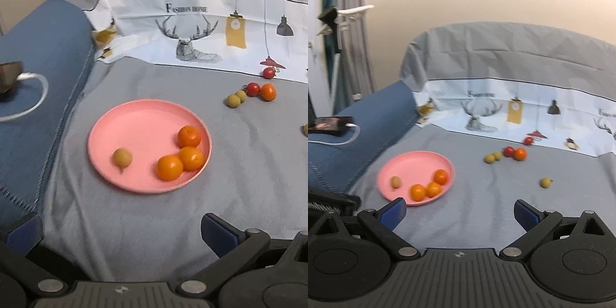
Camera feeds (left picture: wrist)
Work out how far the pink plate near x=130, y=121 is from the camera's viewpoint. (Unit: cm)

Its depth is about 43.5cm.

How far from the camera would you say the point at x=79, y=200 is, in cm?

31.6cm.

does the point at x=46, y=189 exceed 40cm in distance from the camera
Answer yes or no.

No

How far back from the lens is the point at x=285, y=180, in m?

Estimated at 0.365m.

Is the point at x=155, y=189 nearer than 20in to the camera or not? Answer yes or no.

Yes

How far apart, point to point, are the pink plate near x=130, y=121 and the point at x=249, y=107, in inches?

About 10.0in apart.

